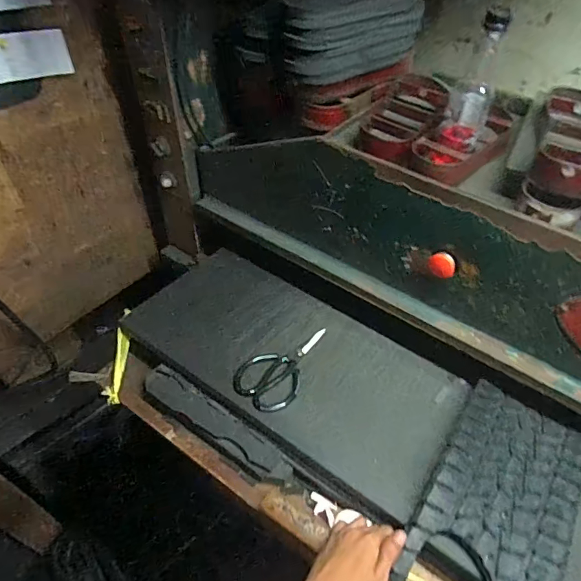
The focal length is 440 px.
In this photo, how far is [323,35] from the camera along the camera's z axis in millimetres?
662

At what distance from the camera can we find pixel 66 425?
1308 millimetres

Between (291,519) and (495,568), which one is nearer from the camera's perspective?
(495,568)

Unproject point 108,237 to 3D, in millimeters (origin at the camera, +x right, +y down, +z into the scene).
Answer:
(-404, -116, 1022)

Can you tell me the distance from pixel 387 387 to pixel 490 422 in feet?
0.551

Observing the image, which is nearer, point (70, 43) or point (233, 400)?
point (233, 400)

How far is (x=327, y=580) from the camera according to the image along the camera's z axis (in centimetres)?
48.8

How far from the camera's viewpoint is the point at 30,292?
913mm

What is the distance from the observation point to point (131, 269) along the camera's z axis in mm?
1117

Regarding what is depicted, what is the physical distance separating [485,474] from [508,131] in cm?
51.2

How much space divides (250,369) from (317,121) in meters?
0.425

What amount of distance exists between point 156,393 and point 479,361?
52.5 cm

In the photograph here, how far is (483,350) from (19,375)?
1.151 meters

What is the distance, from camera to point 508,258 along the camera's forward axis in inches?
22.74

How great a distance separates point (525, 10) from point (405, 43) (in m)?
0.988

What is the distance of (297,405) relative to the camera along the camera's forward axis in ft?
2.229

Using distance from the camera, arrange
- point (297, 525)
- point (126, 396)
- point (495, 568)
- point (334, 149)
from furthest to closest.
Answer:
point (126, 396), point (334, 149), point (297, 525), point (495, 568)

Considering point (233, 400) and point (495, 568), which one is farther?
point (233, 400)

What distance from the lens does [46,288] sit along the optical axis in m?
0.943

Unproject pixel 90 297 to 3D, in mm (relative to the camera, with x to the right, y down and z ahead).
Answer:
(-460, 19, 1048)

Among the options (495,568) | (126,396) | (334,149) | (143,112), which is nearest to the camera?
(495,568)

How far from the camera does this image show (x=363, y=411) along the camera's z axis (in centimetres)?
68.6

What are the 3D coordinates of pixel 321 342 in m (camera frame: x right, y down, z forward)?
(0.056, 0.094, 0.772)
